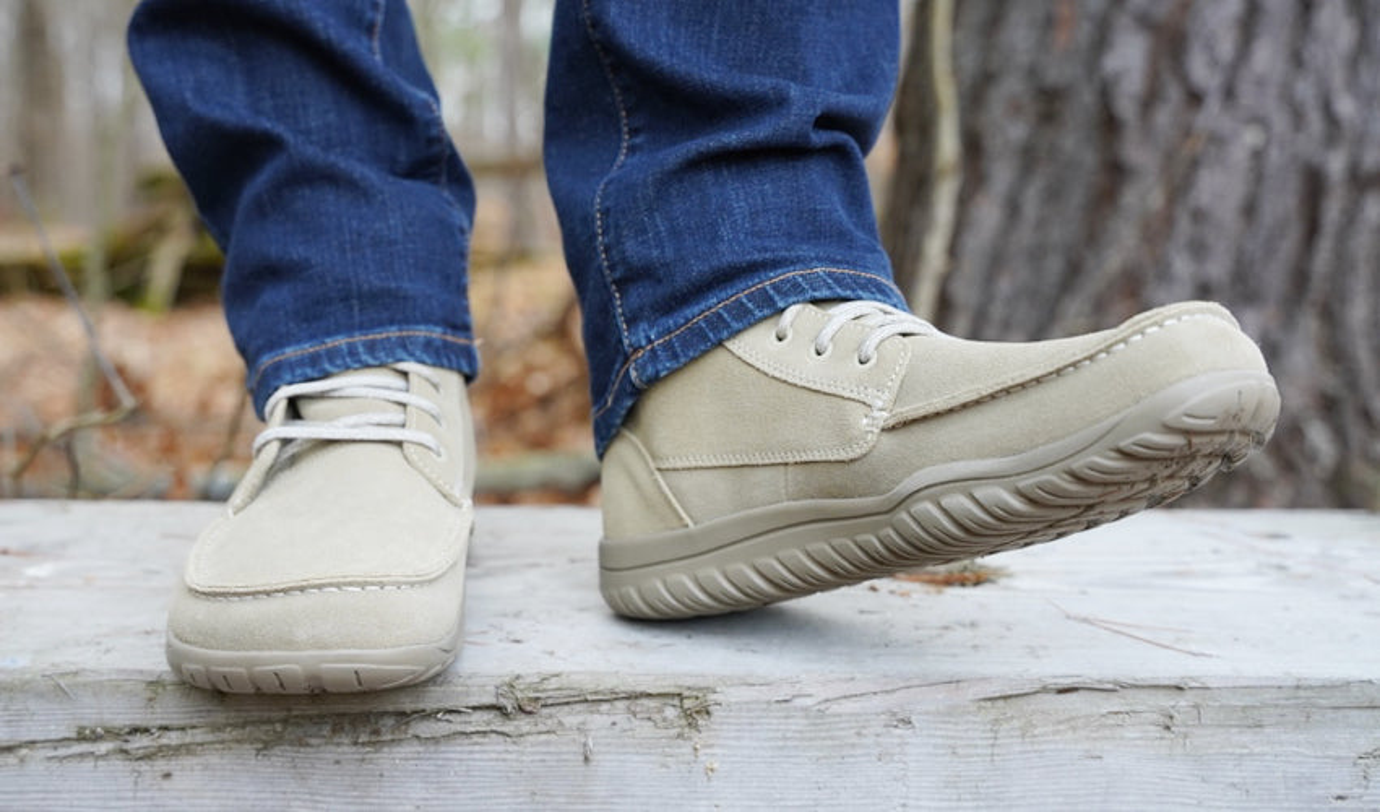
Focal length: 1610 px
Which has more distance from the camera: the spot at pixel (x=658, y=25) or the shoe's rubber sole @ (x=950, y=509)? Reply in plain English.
Depth comparison of the shoe's rubber sole @ (x=950, y=509) and the spot at pixel (x=658, y=25): the farther is the spot at pixel (x=658, y=25).
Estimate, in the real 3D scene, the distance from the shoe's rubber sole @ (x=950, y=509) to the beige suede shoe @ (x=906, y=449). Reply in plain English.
The beige suede shoe @ (x=906, y=449) lies at a distance from the shoe's rubber sole @ (x=950, y=509) of about 36 mm.
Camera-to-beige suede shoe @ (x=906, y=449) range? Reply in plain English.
Along the camera's viewing axis, the beige suede shoe @ (x=906, y=449) is 664 mm out.
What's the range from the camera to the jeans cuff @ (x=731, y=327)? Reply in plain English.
The camera is separated from the jeans cuff @ (x=731, y=327) by 720 mm.
